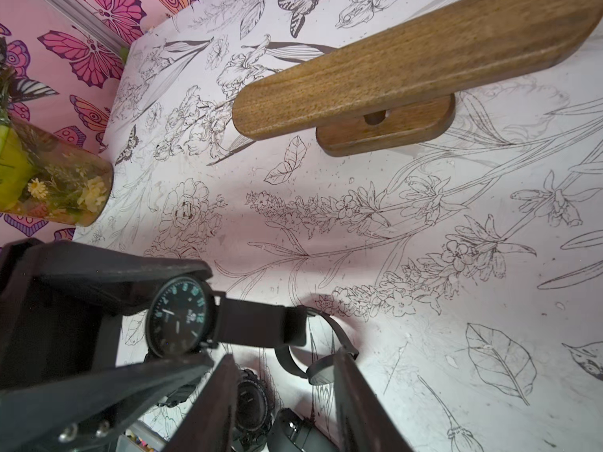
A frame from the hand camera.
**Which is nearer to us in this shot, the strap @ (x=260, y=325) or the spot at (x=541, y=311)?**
The strap @ (x=260, y=325)

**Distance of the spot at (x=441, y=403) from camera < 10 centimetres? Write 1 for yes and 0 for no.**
0

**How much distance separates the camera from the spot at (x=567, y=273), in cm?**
18.9 centimetres

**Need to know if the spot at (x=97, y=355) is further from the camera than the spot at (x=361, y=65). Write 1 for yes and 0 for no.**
0

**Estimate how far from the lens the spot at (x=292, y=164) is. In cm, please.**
31.6 centimetres

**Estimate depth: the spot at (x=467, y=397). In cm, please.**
19.8 centimetres

